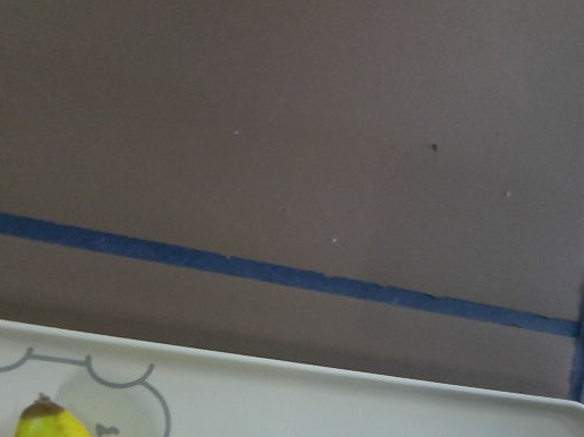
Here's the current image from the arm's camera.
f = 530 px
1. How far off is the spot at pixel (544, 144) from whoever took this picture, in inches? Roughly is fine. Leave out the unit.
13
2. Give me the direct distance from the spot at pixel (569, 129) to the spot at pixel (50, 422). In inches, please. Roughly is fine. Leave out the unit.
13
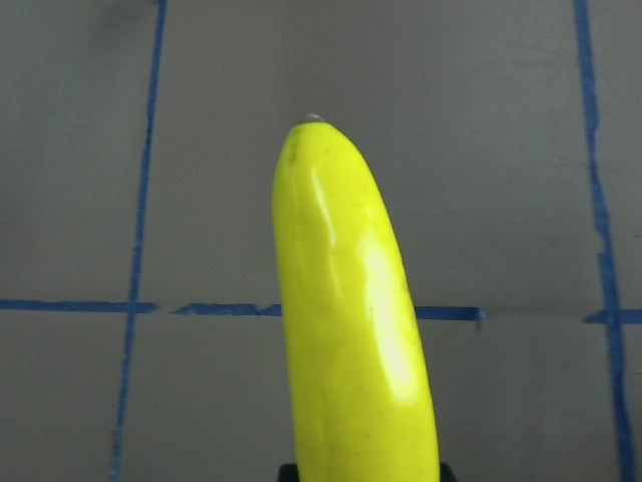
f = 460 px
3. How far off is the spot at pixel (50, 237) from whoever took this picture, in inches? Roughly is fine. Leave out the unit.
19
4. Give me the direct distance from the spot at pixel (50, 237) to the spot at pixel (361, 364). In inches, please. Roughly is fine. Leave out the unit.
18
